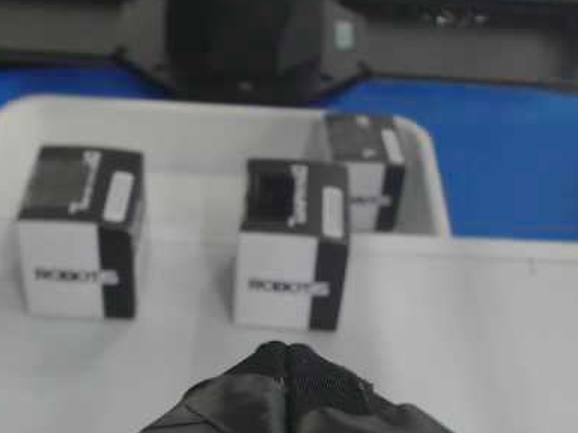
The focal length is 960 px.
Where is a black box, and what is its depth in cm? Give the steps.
Pixel: (295, 229)
Edge pixels: (285, 327), (301, 161)
Size in the image = √((301 - 285)² + (327 - 161)²) = 167 px
True size ≈ 7.7 cm
Depth = focal length · true size / size in the image = 960 · 7.7 / 167 = 44.3 cm
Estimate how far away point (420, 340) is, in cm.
45.2
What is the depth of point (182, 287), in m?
0.463
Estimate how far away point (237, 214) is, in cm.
62.8
